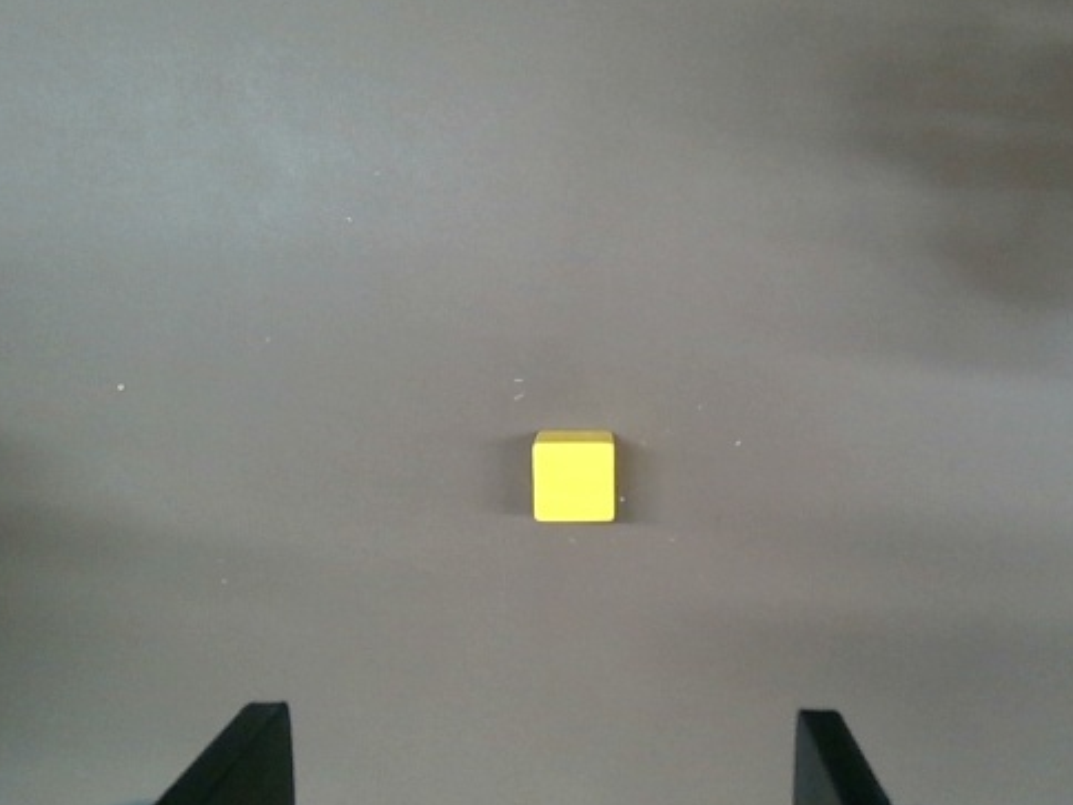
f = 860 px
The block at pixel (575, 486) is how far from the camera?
52.5 centimetres
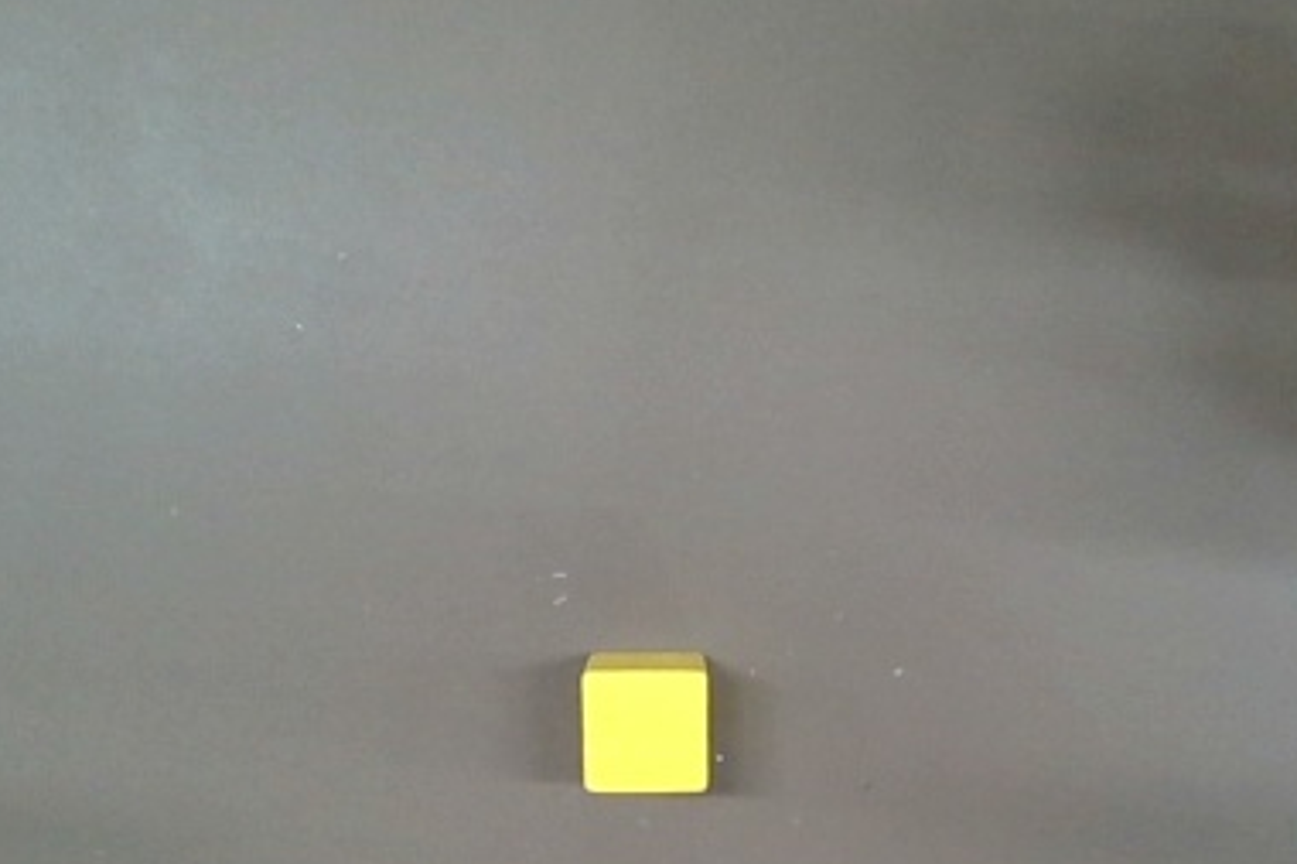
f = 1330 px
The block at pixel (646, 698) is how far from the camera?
52.2 centimetres
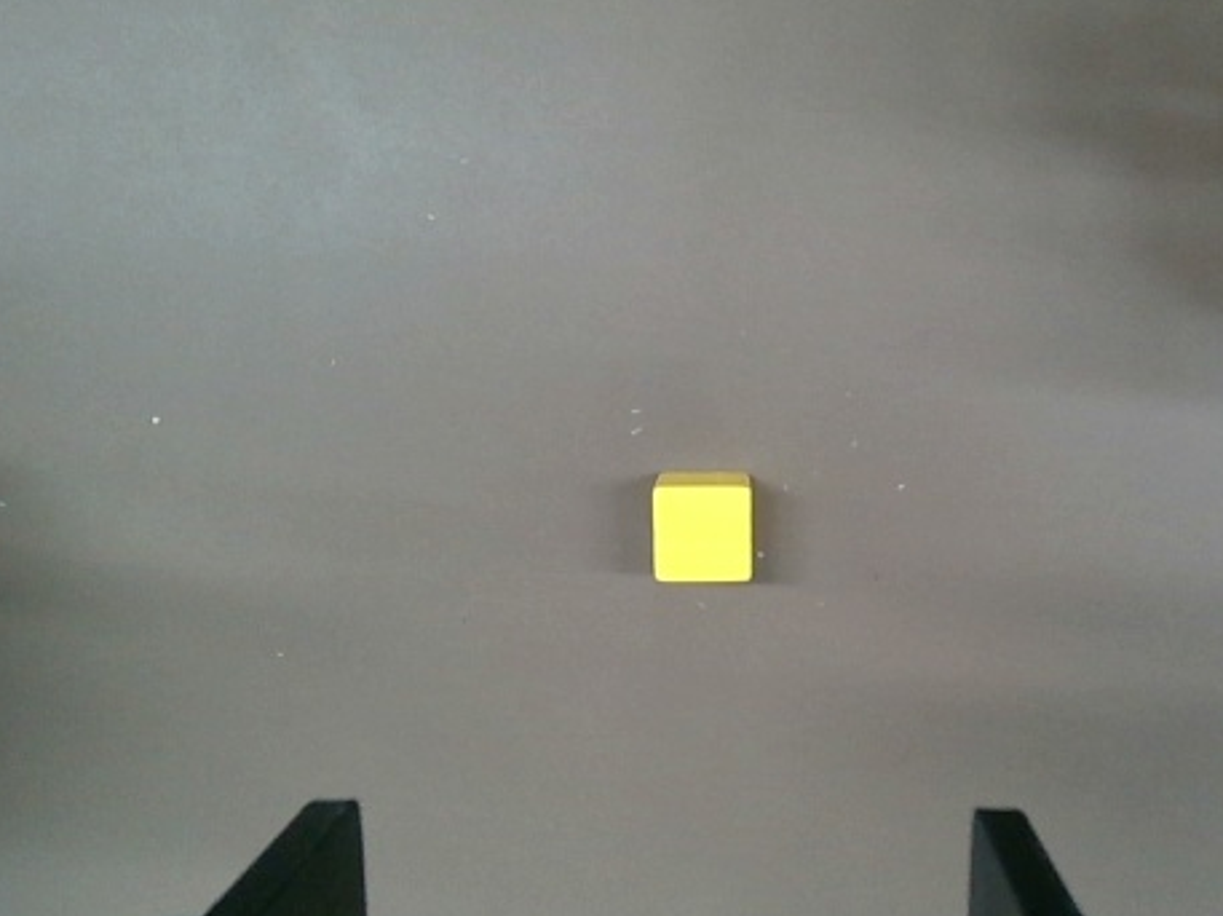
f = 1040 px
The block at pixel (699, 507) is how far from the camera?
52.4 centimetres
